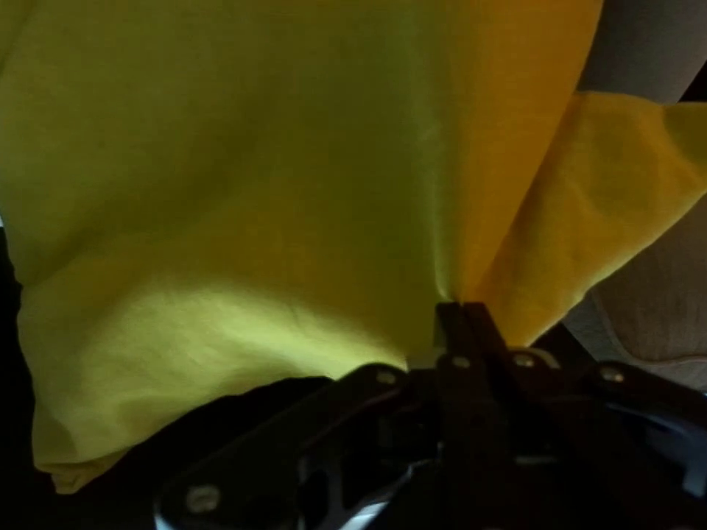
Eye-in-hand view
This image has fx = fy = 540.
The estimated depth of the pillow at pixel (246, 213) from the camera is 0.203 metres.
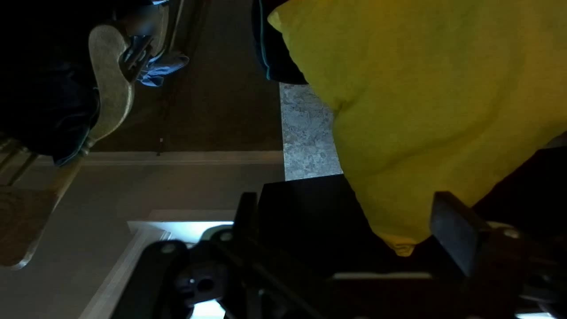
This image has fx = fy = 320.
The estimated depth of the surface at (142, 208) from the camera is 1.050 metres.
